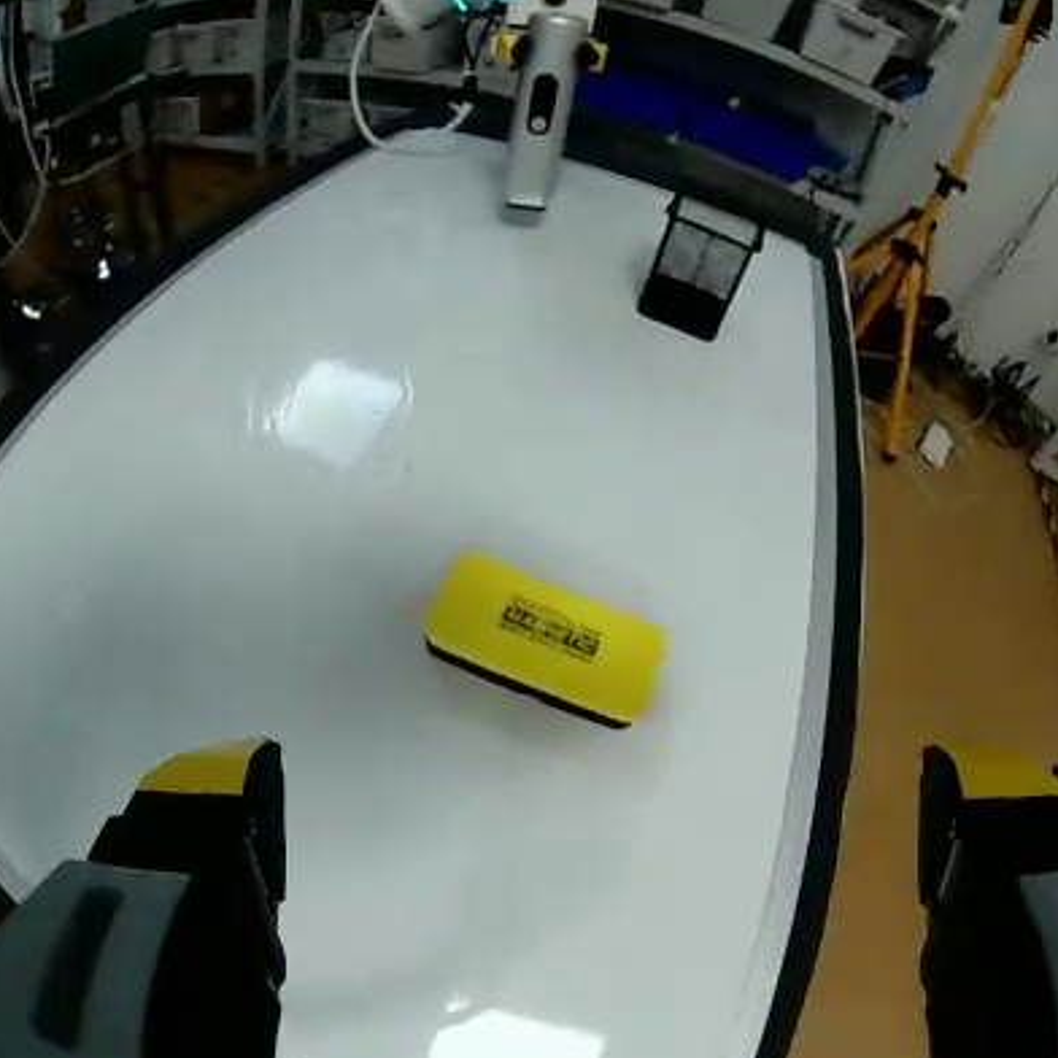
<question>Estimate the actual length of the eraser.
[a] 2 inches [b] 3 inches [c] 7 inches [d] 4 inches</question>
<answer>d</answer>
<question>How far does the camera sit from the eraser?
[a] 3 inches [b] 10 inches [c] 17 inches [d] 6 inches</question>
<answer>b</answer>
